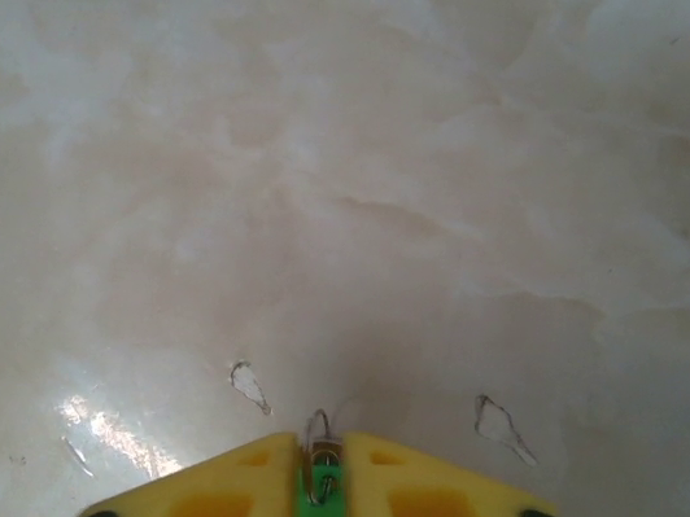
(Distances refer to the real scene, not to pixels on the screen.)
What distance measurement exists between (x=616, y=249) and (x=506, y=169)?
27 mm

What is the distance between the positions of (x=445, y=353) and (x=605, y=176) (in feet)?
0.161

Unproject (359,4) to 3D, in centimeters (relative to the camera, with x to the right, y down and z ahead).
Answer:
(0.3, -5.7, 11.5)

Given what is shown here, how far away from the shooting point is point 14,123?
118mm

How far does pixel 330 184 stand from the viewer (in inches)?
4.39

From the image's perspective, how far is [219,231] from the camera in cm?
11.2

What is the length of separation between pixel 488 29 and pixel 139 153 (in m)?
0.083

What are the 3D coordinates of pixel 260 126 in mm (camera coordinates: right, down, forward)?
(-19, -30, 114)

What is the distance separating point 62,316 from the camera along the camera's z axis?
0.113 m

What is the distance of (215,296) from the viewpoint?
11.1 cm

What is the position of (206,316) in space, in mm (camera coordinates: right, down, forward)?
(-30, 13, 110)

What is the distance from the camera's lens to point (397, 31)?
0.373ft

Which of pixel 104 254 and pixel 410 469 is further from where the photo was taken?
pixel 104 254

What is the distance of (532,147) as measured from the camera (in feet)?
0.358

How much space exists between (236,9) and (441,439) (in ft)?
0.346

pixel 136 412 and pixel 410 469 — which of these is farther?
pixel 136 412

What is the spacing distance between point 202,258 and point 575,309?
0.259 feet

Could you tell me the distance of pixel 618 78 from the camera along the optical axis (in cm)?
10.9

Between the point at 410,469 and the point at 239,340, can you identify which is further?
the point at 239,340

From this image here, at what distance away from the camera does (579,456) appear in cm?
10.3

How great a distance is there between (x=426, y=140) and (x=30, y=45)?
9.8 centimetres
